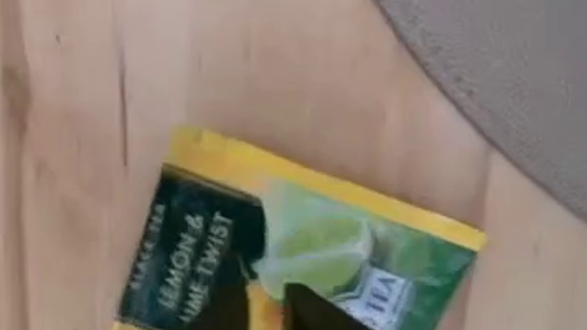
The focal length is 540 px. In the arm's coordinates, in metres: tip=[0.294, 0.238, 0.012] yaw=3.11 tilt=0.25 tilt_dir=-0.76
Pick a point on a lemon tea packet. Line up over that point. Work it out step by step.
Lemon tea packet: at (256, 220)
Going straight down, the gripper lands at: (277, 279)
Error right in the image ~ -0.004 m
Error up in the image ~ 0.015 m
Image right, in the arm's axes = (cos(yaw), sin(yaw)) = (cos(3.11), sin(3.11)) = (-1.000, 0.032)
Image up, in the arm's axes = (-sin(yaw), cos(yaw)) = (-0.032, -1.000)
Move = error right * image right + error up * image up = -0.004 * (-1.000, 0.032) + 0.015 * (-0.032, -1.000) = (0.004, -0.015) m
New position = tip + move = (0.294, 0.238) + (0.004, -0.015) = (0.298, 0.223) m
Distance to move = sqrt(0.004**2 + (-0.015)**2) = 0.016 m
Already lined up (within 0.02 m)? 0.016 < 0.02, so yes
